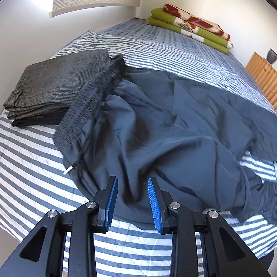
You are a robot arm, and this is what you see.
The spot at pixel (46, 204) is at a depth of 6.8 in.
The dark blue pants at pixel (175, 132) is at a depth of 10.6 in.
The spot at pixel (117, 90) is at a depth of 10.6 in.
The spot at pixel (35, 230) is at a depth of 1.6 in.
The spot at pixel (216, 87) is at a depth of 16.7 in.
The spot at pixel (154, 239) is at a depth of 6.9 in.
